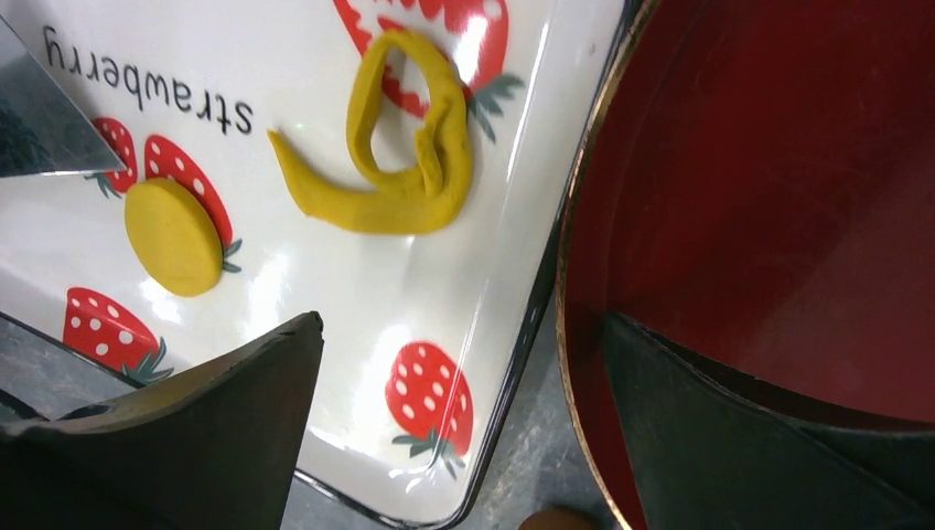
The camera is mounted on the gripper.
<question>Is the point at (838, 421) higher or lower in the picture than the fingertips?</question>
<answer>lower</answer>
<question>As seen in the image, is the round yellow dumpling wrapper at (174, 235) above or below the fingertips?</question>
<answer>above</answer>
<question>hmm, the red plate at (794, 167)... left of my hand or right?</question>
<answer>right</answer>
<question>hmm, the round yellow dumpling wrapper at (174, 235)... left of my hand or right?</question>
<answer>left</answer>
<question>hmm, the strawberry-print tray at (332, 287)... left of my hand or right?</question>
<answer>left</answer>
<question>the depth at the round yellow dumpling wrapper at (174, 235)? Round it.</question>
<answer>20 cm</answer>
